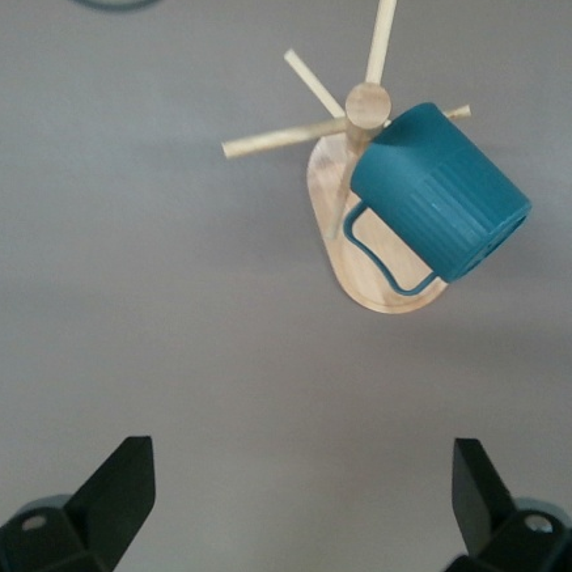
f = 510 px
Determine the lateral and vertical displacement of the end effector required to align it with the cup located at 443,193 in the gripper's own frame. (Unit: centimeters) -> 7 centimeters to the right, then 10 centimeters up.
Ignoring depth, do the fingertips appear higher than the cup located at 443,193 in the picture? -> No.
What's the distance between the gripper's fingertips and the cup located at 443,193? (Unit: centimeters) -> Roughly 19 centimeters.
